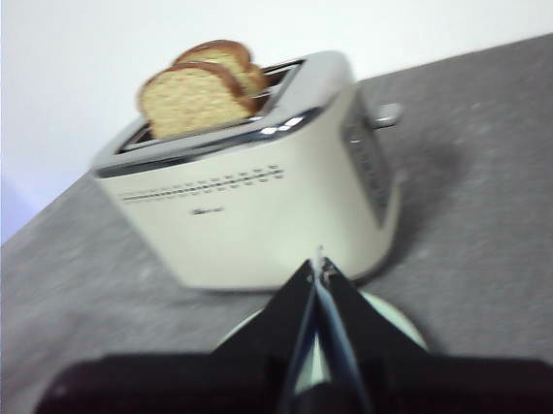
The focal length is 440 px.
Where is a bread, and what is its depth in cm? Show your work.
Location: (189, 100)
Endpoints: (187, 63), (203, 127)
Span in the image = sqrt((203 - 187)^2 + (127 - 63)^2) = 66 px
Actual span ≈ 5.2 cm
Depth = focal length * actual span / span in the image = 440 * 5.2 / 66 = 34.7 cm
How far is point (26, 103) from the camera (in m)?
0.99
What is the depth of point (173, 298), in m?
0.50
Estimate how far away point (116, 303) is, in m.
0.53
